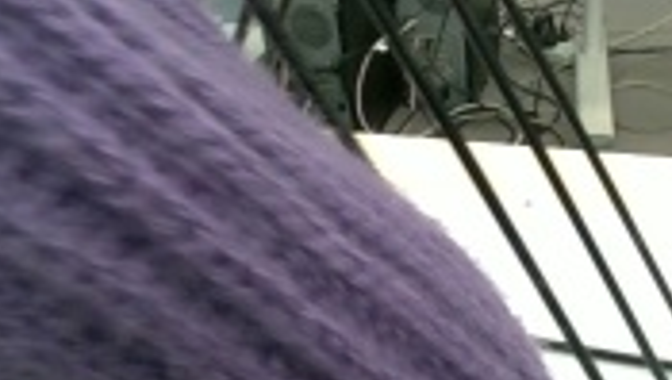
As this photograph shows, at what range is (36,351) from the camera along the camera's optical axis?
0.253ft

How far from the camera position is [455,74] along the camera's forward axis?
1.783 m

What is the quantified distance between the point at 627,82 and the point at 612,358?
66.37 inches

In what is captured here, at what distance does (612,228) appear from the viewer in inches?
13.45

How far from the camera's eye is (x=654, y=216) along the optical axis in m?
0.359

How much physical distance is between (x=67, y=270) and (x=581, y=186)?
334mm

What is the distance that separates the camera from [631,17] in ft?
6.957

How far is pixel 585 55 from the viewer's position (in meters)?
1.792

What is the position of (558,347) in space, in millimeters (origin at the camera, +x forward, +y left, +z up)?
(283, -78, -55)

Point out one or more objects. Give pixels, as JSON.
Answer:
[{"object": "black wire rack", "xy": [600, 289]}]

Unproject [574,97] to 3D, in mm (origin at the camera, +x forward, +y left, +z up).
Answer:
(1725, -498, 190)

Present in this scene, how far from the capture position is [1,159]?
71mm

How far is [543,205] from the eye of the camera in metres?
0.367
